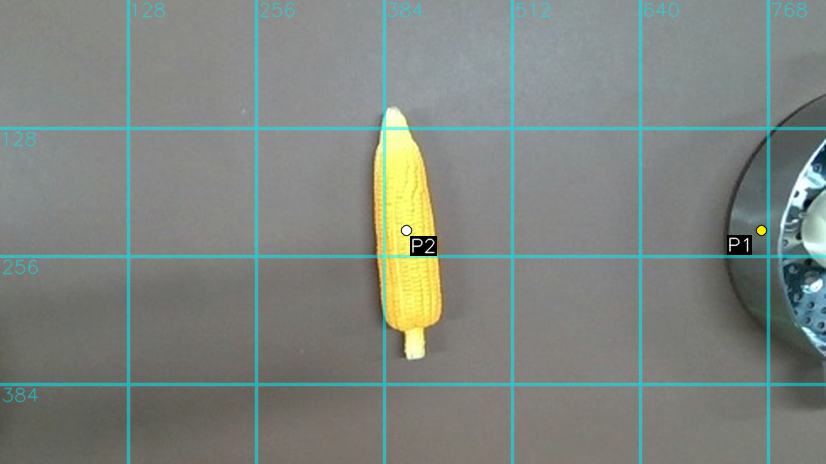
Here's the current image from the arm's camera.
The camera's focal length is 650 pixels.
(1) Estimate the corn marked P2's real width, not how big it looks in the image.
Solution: 5.0 cm.
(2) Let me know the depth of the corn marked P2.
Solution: 52.9 cm.
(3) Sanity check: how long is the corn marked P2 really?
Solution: 21.0 cm.
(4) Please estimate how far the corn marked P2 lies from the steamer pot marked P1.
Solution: 28.3 cm.
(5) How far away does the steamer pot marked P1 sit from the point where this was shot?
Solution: 51.7 cm.
